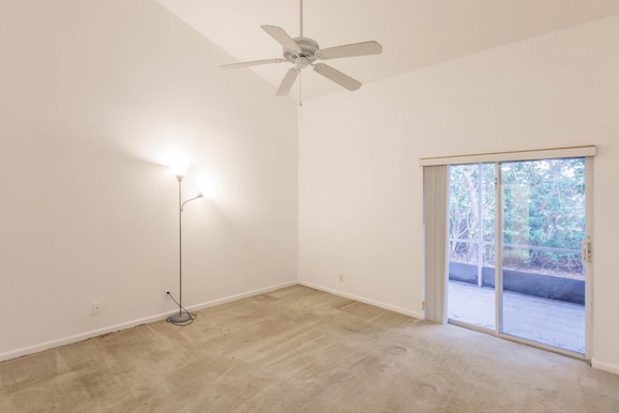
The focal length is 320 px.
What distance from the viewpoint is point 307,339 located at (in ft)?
11.5

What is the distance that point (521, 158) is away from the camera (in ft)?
10.9

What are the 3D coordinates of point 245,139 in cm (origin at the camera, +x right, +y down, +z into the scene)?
(-97, -102, 479)

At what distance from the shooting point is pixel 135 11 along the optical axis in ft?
11.8

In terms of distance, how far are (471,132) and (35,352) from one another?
506cm

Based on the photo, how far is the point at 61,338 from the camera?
3.19 meters

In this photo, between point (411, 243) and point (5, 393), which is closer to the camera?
point (5, 393)

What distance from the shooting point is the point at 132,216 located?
367 cm

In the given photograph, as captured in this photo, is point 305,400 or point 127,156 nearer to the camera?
point 305,400

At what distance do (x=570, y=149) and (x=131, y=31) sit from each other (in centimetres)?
477

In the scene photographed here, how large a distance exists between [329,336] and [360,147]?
261 cm

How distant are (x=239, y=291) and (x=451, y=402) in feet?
10.3

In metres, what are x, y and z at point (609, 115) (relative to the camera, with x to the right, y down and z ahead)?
(2.65, -0.81, 2.87)

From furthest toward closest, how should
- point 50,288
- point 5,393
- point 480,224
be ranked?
point 480,224 > point 50,288 > point 5,393

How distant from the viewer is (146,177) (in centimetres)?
377

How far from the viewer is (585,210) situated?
3.07 meters

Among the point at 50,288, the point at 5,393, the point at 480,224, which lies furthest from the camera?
the point at 480,224

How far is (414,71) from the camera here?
13.3 feet

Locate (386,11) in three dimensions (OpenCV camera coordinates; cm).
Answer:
(77, -198, 320)

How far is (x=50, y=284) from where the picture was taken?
3117mm

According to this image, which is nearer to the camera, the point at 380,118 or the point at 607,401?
the point at 607,401

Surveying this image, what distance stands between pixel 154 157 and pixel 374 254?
317 cm

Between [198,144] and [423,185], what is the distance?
3.00 metres
